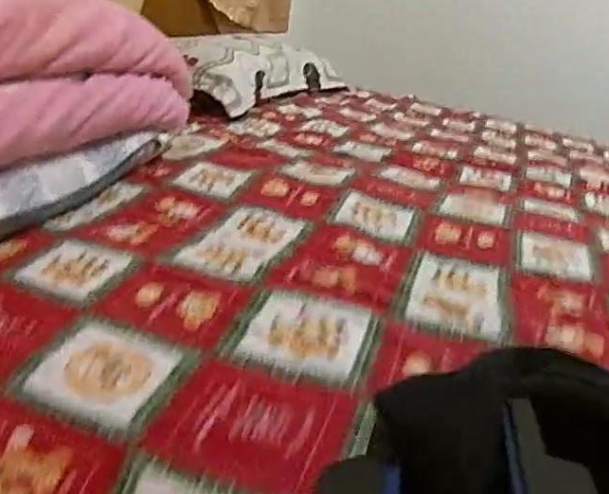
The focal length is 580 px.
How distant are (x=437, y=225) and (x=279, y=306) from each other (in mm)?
259

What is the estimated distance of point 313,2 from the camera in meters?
2.244

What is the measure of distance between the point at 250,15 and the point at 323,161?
3.069 feet

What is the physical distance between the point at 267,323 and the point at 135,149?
350mm

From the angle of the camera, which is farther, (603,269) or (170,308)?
(603,269)

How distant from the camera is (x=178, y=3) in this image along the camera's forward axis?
1.300 m

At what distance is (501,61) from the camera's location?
213.2 cm

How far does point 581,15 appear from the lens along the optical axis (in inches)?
77.88

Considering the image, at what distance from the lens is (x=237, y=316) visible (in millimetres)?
402

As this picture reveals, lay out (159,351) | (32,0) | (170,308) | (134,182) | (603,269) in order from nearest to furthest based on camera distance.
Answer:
1. (159,351)
2. (170,308)
3. (32,0)
4. (603,269)
5. (134,182)

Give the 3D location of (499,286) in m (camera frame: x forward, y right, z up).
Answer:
(0.501, 0.175, -0.035)

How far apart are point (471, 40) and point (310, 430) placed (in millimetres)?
2148

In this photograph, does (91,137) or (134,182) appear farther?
(134,182)

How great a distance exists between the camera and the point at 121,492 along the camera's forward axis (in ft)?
0.823

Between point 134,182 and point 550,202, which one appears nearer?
point 134,182

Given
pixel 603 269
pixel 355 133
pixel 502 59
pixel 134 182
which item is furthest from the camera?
pixel 502 59

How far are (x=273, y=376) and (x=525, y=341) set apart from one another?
19.4 centimetres

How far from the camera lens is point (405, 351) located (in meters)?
0.382

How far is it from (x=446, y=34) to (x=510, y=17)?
263 mm

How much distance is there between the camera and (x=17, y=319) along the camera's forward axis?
364mm

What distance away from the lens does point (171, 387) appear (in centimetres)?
32.5

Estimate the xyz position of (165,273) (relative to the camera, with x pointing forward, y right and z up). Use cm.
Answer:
(44.8, -11.0, -2.0)

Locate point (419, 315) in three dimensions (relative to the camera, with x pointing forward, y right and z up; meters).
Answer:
(0.432, 0.086, -0.052)
